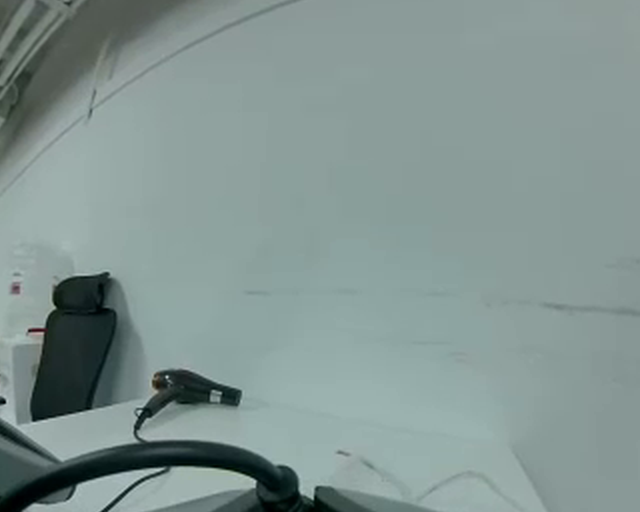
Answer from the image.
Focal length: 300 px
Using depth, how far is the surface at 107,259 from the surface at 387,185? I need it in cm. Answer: about 111.8 cm
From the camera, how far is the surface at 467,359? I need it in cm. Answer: about 59.1 cm
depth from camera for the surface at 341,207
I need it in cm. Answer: about 77.9 cm
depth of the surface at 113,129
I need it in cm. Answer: about 132.8 cm
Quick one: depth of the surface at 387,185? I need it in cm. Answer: about 75.1 cm
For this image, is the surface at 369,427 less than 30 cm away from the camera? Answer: no
